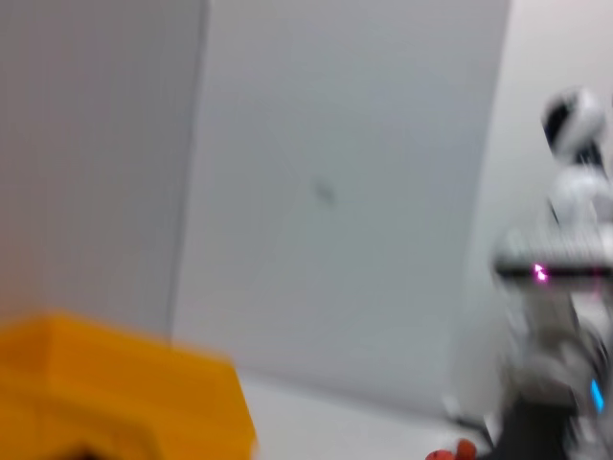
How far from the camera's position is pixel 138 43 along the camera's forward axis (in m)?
0.635

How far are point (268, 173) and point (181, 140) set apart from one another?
5.06 inches

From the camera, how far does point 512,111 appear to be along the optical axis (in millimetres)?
775

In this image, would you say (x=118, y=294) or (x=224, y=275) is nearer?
(x=118, y=294)

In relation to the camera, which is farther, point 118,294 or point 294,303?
point 294,303

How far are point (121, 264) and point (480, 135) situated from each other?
48.1 cm

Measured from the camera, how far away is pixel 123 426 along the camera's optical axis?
0.390 metres

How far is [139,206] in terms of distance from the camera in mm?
682

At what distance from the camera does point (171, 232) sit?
781mm

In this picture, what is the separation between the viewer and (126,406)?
53.4cm

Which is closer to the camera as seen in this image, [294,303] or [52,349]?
[52,349]

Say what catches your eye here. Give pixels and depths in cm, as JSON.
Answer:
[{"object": "trash can", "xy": [116, 393], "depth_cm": 53.7}]

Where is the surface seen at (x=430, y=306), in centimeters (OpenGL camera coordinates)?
(17.7, -10.1, -79.5)

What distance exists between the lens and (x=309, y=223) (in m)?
0.814

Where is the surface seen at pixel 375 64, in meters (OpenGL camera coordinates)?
(0.102, 0.225, -0.787)

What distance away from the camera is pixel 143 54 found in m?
0.649

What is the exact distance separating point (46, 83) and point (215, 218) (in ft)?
1.185

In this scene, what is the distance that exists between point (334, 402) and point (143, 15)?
1.819ft
